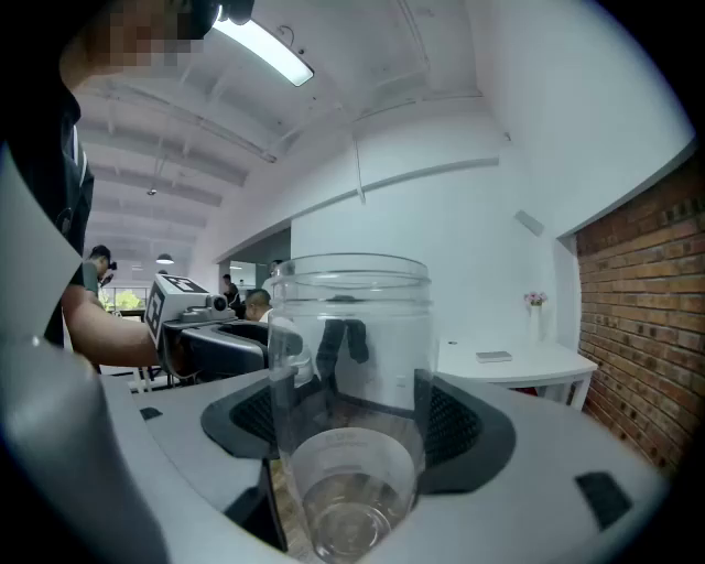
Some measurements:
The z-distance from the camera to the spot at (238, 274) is fifteen feet.
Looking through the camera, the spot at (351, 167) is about five feet away.
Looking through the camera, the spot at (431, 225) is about four feet away.
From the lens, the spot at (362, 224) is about five feet away.
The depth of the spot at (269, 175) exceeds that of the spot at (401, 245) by three feet.
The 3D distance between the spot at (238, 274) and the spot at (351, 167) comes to sixteen feet.
